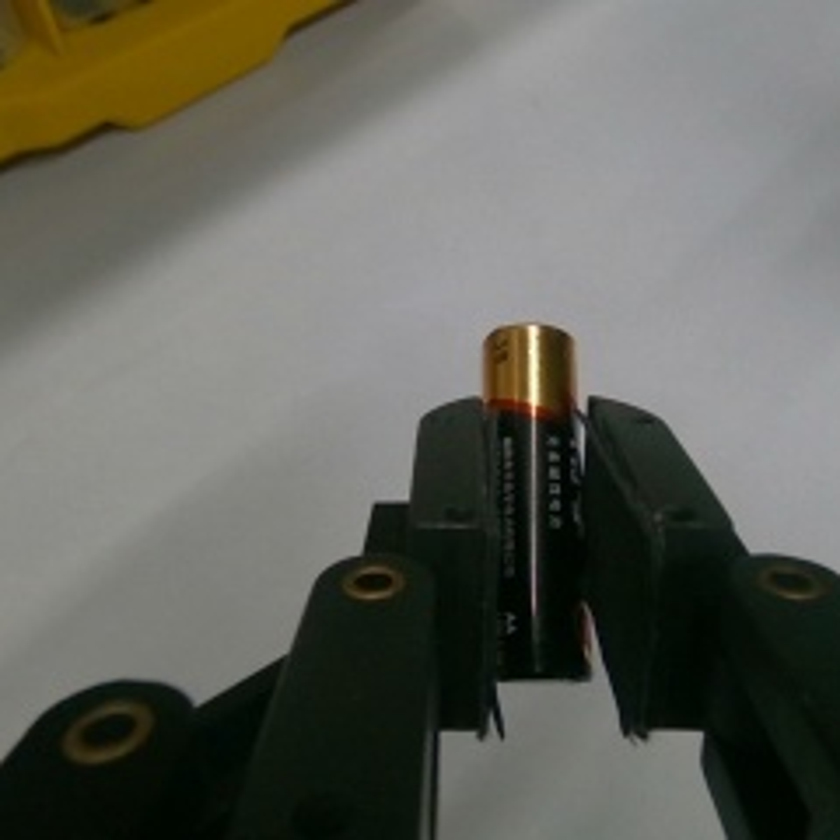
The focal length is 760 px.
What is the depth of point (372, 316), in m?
0.190
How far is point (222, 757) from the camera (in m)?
0.062
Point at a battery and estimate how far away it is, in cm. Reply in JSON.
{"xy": [530, 383], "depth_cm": 9.7}
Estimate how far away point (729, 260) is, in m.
0.210
